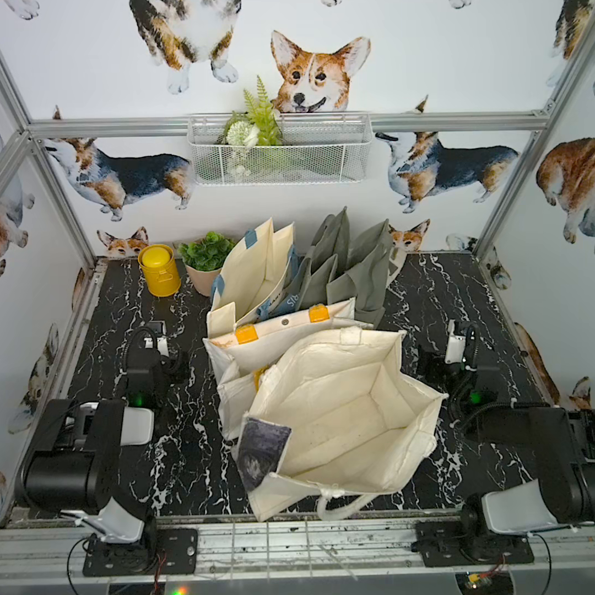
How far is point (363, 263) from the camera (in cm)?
82.8
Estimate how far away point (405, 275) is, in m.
1.20
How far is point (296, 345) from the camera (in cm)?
71.9
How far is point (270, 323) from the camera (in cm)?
81.3
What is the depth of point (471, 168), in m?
1.07
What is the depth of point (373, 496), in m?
0.73
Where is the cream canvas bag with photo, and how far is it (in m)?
(341, 420), 0.910 m
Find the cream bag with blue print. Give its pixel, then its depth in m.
(259, 270), 1.094 m
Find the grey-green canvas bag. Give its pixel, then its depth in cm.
(360, 265), 82.1 cm
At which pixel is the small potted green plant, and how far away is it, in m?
(203, 257), 1.046 m
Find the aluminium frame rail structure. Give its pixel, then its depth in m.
(320, 551), 0.765 m
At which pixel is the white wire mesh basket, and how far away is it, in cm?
(239, 149), 85.6 cm
